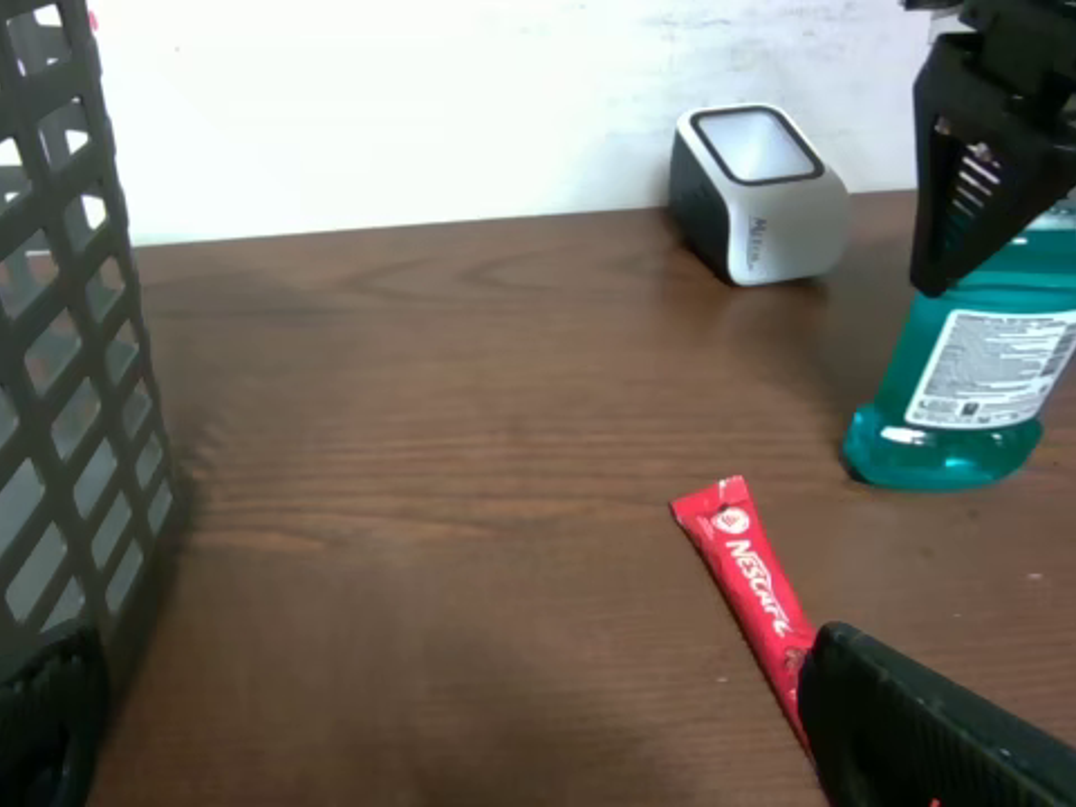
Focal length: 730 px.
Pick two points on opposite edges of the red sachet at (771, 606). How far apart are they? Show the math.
Physical size ≈ 2.3 cm
Opposite edges: (740, 624), (793, 594)
Size in pixels = √((793 - 740)² + (624 - 594)²) = 61 px
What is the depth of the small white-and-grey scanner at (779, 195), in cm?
48.8
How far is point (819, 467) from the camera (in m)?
0.353
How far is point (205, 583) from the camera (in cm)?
30.8
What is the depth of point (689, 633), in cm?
28.2
